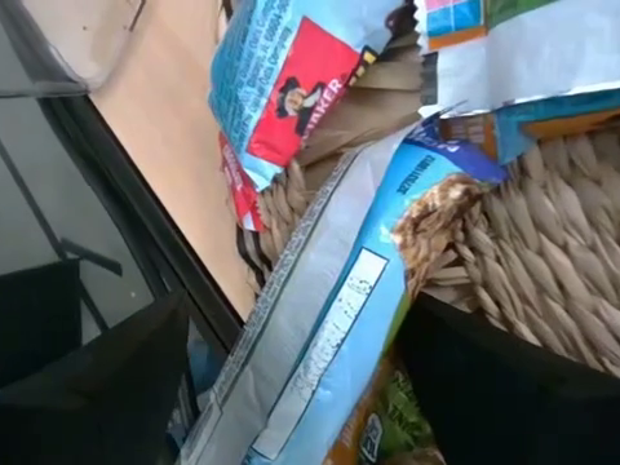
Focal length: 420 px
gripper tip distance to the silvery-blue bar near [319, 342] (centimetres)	3
